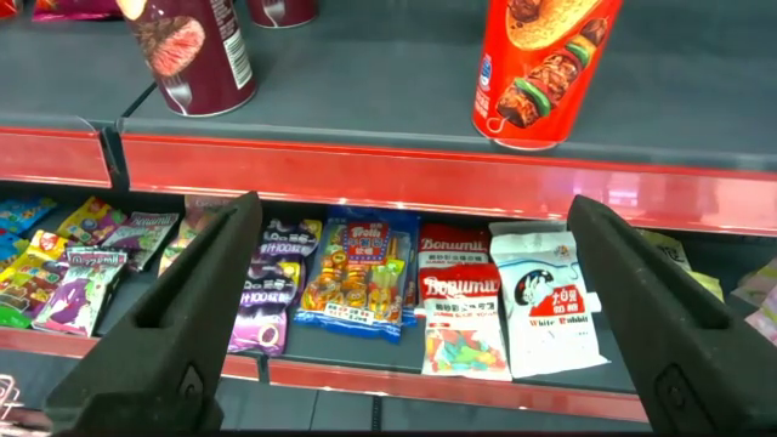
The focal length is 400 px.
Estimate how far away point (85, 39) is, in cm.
37.0
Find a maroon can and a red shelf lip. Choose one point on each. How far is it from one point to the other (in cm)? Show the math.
Maroon can: at (187, 30), depth ~ 24.0 cm
Red shelf lip: at (487, 393), depth ~ 57.0 cm
Offset in the image plane ~ 44.2 cm
Depth offset = 57.0 - 24.0 = 33.0 cm
Straight-line distance = sqrt(offset in the image plane**2 + depth offset**2) = sqrt(44.2**2 + 33.0**2) = 55.2 cm
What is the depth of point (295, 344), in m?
0.59
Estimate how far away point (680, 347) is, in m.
0.08
